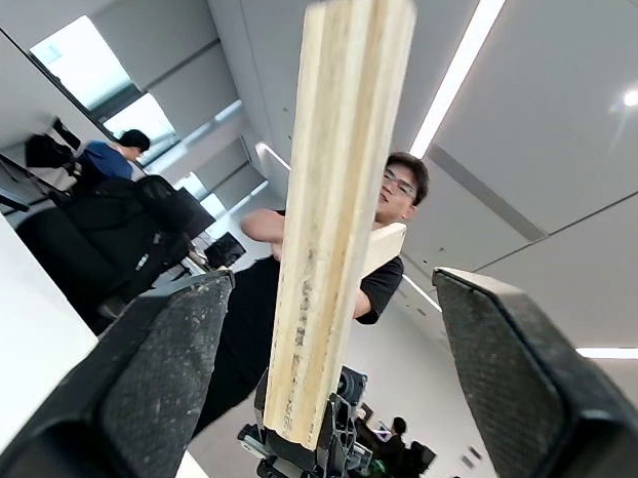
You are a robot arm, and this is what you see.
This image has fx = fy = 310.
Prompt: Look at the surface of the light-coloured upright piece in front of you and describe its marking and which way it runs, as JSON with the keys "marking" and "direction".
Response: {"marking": "stripes", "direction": "lengthwise"}

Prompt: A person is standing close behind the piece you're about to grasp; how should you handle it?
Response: Close your fingers slowly on its sides, and don't pull or swing it while the person's hands are near.

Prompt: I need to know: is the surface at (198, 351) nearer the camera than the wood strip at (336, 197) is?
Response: Yes.

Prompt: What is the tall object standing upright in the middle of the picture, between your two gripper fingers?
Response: It is a pale piece of wood.

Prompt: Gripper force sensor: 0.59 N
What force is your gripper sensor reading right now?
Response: My gripper force sensor reads 0.59 N.

